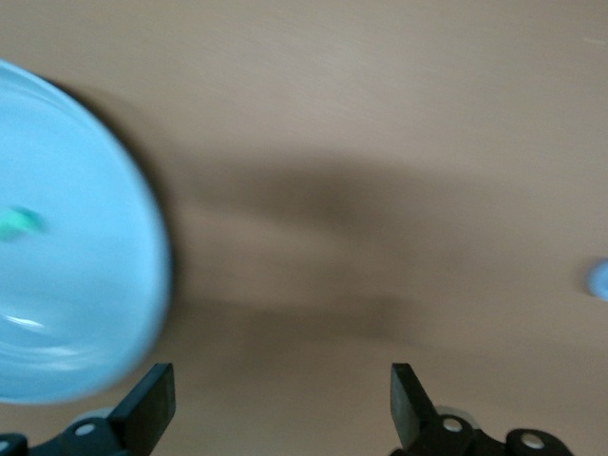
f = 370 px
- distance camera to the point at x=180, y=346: 239 mm.
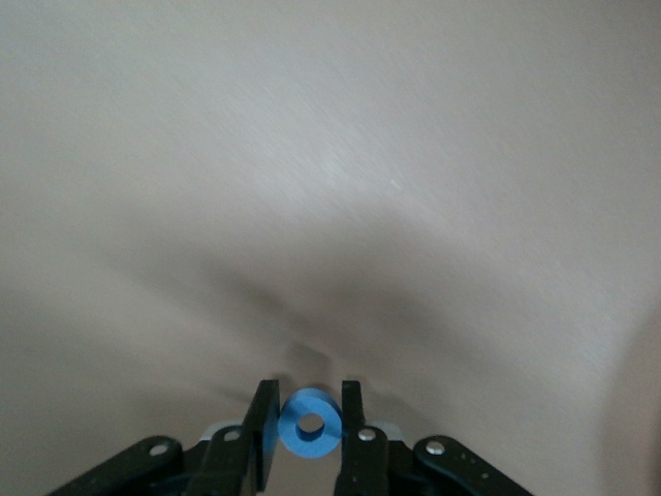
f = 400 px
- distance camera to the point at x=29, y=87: 161 mm.
